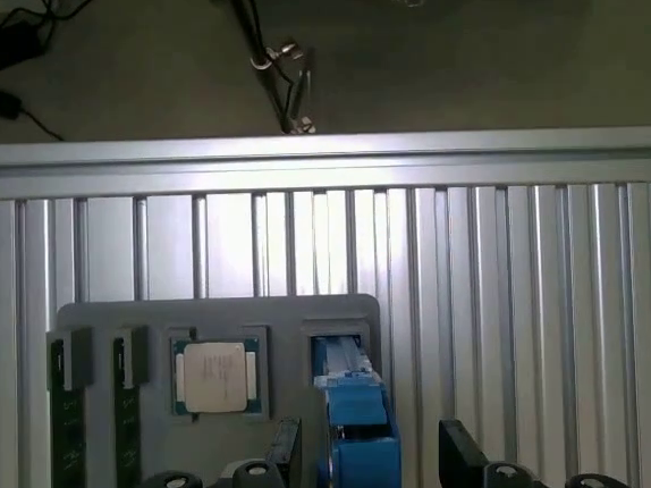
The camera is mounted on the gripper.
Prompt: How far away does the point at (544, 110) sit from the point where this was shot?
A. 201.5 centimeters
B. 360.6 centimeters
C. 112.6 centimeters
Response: C

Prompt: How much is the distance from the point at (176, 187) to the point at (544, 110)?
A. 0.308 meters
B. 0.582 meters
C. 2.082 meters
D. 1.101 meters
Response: D

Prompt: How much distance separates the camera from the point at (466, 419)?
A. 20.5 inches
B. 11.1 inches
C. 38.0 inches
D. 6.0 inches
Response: B

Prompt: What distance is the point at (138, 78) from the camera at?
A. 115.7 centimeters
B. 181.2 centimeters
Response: A

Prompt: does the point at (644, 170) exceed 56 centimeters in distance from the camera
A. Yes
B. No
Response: B

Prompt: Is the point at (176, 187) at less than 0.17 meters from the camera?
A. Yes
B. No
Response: B

